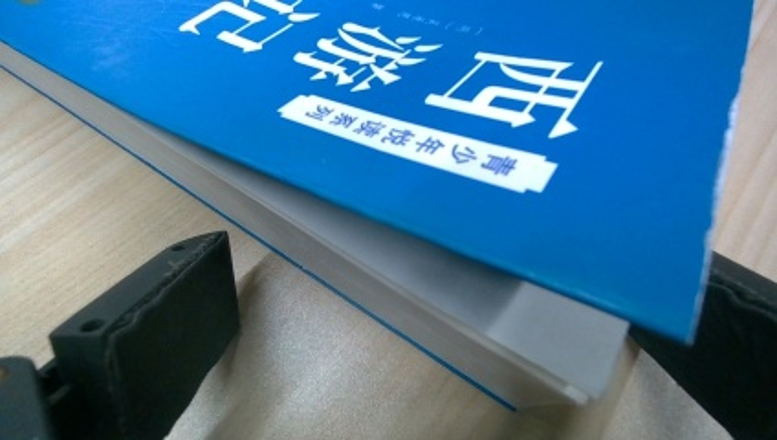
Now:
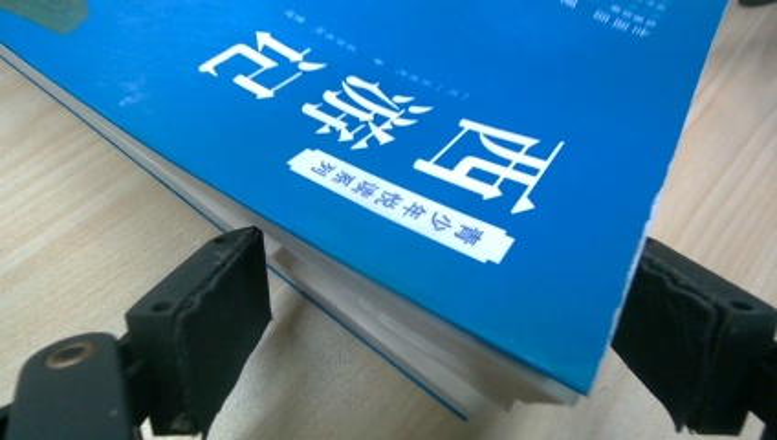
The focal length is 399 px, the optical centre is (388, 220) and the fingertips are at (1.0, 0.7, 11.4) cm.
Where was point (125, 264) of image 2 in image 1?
[107, 255]
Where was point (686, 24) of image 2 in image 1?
out of view
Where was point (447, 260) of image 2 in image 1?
[474, 194]
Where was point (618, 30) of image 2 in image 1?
out of view
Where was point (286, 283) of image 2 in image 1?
[288, 262]
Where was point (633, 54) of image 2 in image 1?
out of view
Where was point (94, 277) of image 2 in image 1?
[73, 271]
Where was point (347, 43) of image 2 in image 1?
out of view
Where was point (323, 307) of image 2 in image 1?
[332, 285]
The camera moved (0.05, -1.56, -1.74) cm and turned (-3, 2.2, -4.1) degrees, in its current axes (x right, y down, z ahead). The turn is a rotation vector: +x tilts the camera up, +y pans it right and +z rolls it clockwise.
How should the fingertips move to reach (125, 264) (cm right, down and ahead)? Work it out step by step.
Same point in image 1: (107, 255)
Lens distortion: small
Without the rotation = (107, 255) rotated by (3, -2.2, 4.1) degrees = (83, 213)
Disparity in y = 213 - 264 = -51 px
Pixels from centre = 213 - 220 = -7 px
Depth = (focal length · move down - pixels from centre · move ahead) / disparity = (399 · (-1.56) - (-7) · (-1.74)) / (-51) = (-622.44 - 12.18) / (-51) = -634.62 / (-51) = 12.4 cm
Right of the camera = (x - centre x) · depth / focal length = (125 - 388) · 12.4 / 399 = -8.2 cm
Down from the camera = (y - centre y) · depth / focal length = (264 - 220) · 12.4 / 399 = 1.4 cm
From the fingertips = (right, down, depth) - fingertips = (-8.2, 1.4, 12.4) - (1.0, 0.7, 11.4) = (-9.2, 0.7, 1.0) cm
Is that point where the fingertips would close? no
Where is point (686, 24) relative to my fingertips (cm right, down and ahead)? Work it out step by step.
Same point in image 1: out of view, so can't triangulate
Depth ≈ 11.5 cm
Right of the camera = (x - centre x) · depth / focal length = (686 - 388) · 11.5 / 399 = 8.6 cm
Down from the camera = (y - centre y) · depth / focal length = (24 - 220) · 11.5 / 399 = -5.6 cm
From the fingertips = (right, down, depth) - fingertips = (8.6, -5.6, 11.5) - (1.0, 0.7, 11.4) = (7.6, -6.3, 0.1) cm
Is that point where the fingertips would close? no
